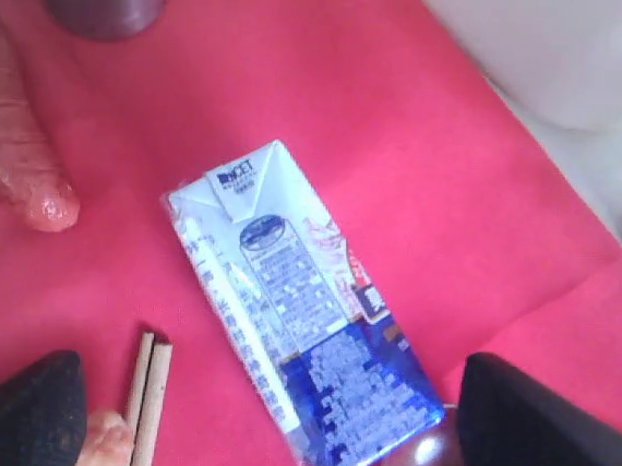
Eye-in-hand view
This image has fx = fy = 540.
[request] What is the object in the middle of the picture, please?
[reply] It is a white and blue drink carton with printed text on it.
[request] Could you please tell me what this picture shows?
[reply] A blue-and-white drink carton lies on a red cloth, with a few other items partly in view around it and dark gripper tips at the lower edges.
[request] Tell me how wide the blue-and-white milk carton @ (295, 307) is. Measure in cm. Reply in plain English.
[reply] 5.2 centimetres or so.
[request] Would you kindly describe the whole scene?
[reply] A printed carton lies at an angle on a red cloth, with two thin, light-coloured sticks to its lower left. A long pinkish-orange object is partly visible at the left edge, a dark round object sits at the top left, and something whitish is at the upper right. Two dark gripper tips reach in at the lower left and lower right.
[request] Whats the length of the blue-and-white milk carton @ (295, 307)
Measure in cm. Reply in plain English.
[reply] I'd say 10.3 centimetres.
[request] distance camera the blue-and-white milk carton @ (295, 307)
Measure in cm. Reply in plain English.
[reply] The depth is 16.5 centimetres.
